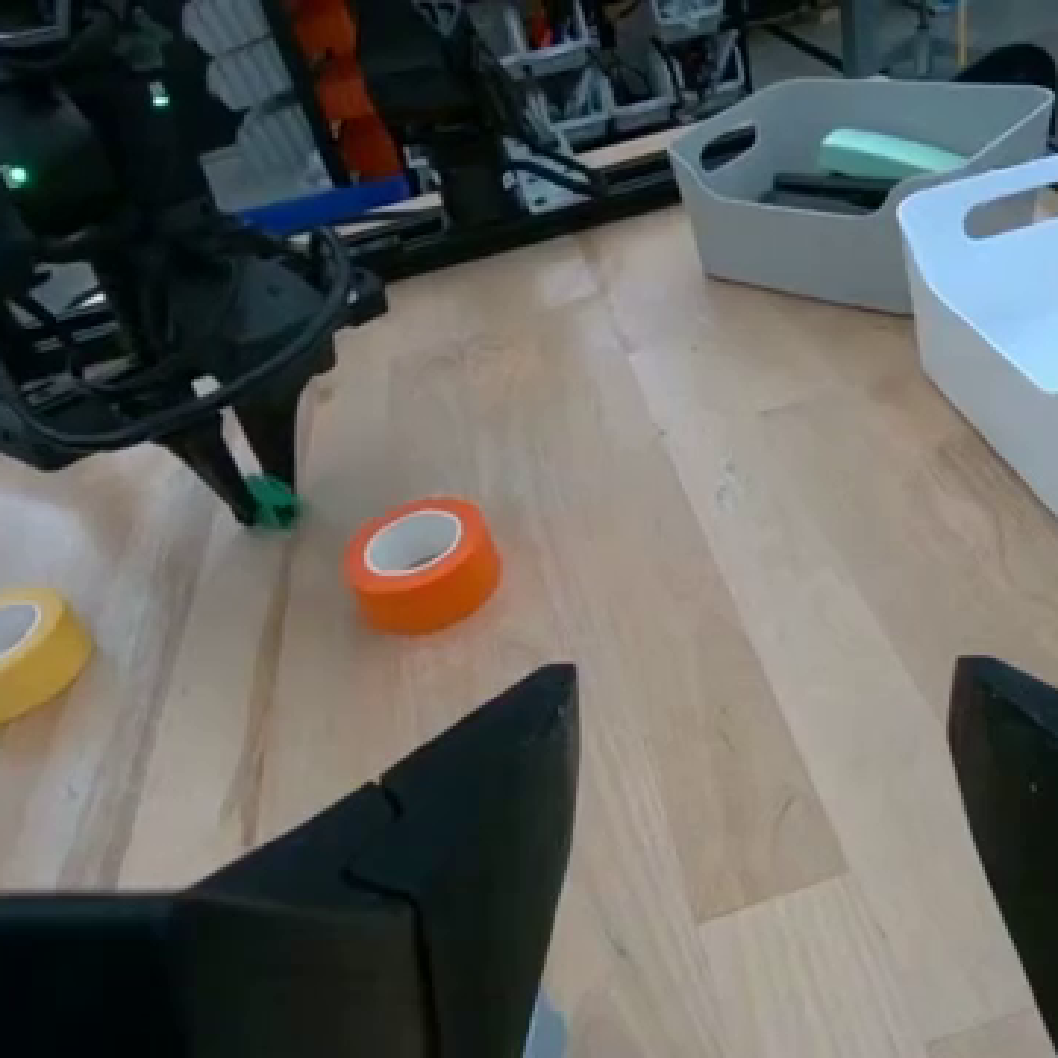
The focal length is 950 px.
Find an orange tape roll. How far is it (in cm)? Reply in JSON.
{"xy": [421, 553], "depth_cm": 40.8}
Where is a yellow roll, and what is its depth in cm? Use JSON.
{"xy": [10, 650], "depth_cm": 39.1}
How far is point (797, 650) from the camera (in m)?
0.346
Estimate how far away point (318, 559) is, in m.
0.447
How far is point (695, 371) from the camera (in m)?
0.518
